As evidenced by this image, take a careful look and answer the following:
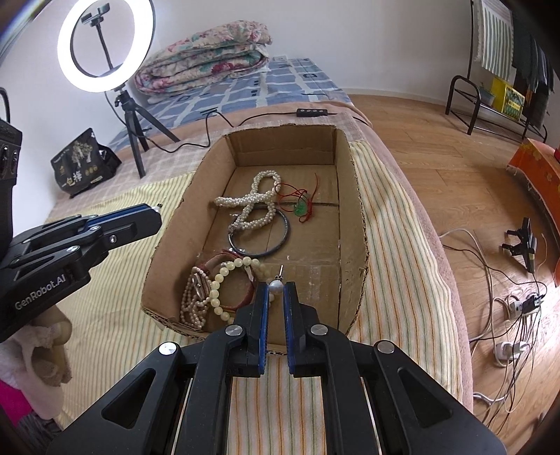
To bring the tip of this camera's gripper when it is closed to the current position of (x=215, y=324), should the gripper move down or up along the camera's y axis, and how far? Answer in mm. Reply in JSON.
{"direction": "down", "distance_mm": 49}

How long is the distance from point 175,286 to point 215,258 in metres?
0.051

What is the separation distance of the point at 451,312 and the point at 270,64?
1421 mm

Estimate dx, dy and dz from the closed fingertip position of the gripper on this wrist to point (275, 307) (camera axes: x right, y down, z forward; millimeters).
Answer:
(-1, 30, 56)

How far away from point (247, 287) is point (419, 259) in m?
0.178

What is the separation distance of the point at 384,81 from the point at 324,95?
1.199m

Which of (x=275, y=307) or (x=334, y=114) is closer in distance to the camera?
(x=275, y=307)

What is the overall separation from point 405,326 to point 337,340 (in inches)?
5.38

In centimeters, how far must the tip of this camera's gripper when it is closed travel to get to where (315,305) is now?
6.6

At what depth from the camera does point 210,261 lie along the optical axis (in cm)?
19.7

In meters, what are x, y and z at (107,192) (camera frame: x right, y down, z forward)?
(-0.386, -0.092, 0.380)

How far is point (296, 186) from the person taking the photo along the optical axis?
27.2 cm

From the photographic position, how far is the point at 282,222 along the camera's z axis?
0.798ft

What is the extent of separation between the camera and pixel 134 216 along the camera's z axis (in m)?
0.116

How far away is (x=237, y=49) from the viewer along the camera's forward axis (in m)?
0.738

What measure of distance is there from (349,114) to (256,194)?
294 mm

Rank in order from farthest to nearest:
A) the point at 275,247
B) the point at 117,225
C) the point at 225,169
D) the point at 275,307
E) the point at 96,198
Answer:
the point at 96,198
the point at 225,169
the point at 275,247
the point at 275,307
the point at 117,225

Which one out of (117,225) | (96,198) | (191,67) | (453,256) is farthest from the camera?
(191,67)

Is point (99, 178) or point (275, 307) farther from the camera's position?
point (99, 178)

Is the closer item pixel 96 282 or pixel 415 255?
pixel 415 255

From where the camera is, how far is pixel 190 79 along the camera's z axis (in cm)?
84.3

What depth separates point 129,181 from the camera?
1.272 ft

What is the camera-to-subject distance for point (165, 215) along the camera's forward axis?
28.8 cm

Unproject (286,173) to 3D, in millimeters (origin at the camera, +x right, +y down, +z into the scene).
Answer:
(14, -82, 290)

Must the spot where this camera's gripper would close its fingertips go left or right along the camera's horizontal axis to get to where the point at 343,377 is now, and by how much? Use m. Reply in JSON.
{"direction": "right", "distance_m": 0.019}

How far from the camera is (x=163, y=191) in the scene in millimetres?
325

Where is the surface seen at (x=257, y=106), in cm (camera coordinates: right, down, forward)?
(-5.2, -35.5, 53.2)
